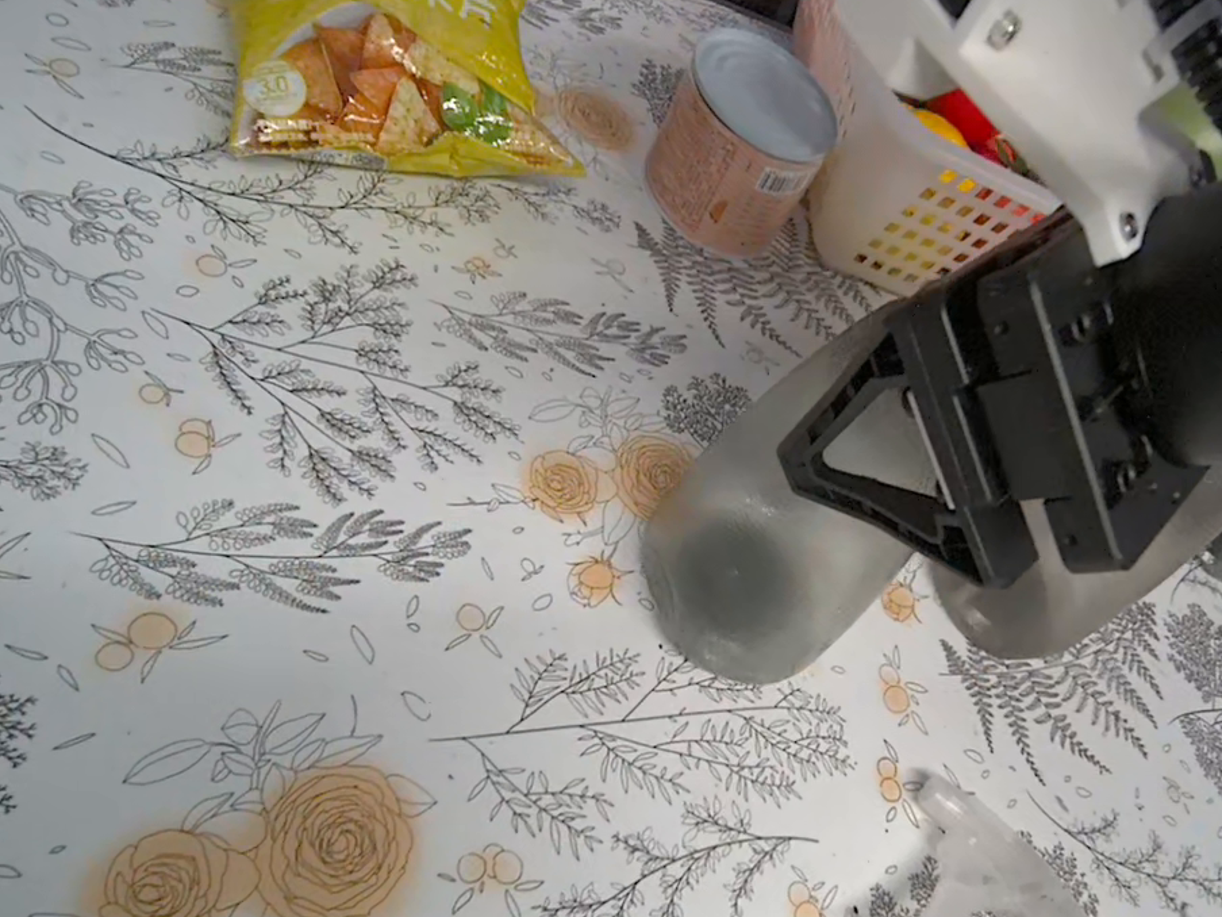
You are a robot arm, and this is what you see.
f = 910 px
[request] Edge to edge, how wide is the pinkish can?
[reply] Around 71 mm, I'd say.
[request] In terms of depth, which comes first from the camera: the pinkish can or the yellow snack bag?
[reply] Looks like the yellow snack bag.
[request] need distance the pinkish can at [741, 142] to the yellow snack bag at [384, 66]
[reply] The distance is about 146 mm.
